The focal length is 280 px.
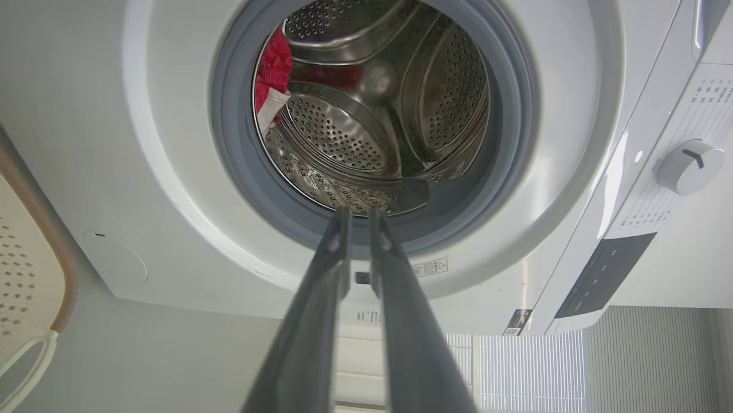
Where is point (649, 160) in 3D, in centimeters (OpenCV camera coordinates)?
(29.3, -4.0, 27.9)

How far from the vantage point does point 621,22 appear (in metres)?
0.218

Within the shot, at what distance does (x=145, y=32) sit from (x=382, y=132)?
51.4 cm

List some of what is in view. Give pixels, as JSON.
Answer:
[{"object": "white dial", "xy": [686, 166]}]

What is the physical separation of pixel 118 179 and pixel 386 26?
1.741 ft

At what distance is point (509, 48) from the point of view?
9.81 inches

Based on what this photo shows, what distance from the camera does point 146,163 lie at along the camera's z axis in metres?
0.325

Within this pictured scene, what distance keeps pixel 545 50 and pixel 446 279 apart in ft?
0.973

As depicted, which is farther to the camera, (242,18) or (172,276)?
(172,276)

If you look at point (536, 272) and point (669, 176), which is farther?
point (536, 272)

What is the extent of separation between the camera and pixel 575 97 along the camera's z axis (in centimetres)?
26.5

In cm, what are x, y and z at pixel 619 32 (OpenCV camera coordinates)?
(21.1, -13.8, 22.2)

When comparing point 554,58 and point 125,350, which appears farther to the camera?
point 125,350

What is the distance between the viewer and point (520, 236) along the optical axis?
1.152 feet

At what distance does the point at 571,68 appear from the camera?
25.3cm

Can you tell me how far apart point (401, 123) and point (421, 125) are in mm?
49

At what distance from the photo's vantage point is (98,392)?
48.7 centimetres
